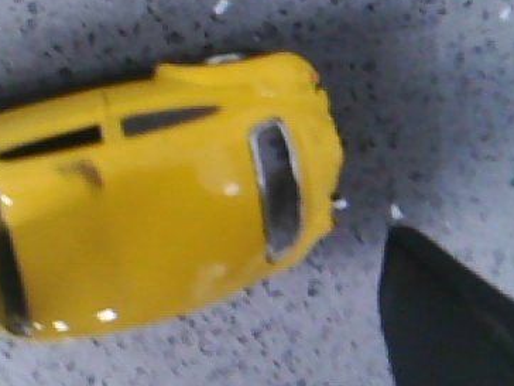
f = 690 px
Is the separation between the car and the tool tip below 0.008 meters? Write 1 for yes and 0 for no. 0
